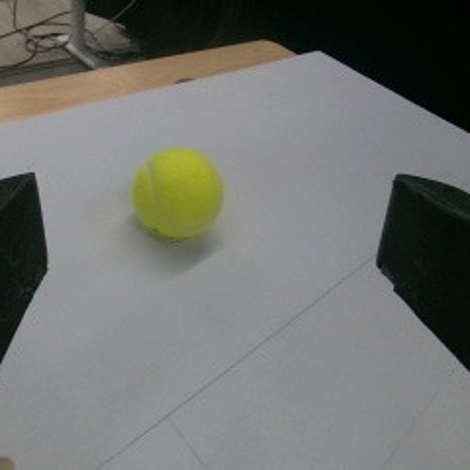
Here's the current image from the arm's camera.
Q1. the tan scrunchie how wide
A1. I can't answer that: there isn't a tan scrunchie in the photo.

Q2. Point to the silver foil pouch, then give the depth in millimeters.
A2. No silver foil pouch in view, so I can't say.

Q3. how wide the ball is?
A3. I'd estimate 64mm.

